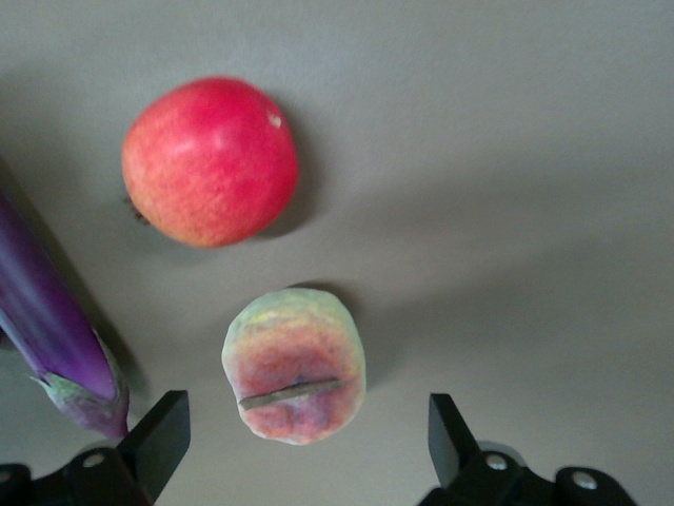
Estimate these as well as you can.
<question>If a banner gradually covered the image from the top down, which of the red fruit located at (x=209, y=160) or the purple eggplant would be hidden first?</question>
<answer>The red fruit.</answer>
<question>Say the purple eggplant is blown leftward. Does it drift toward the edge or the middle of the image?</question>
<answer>The edge.</answer>
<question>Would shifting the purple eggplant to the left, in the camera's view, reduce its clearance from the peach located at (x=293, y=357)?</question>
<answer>No.</answer>
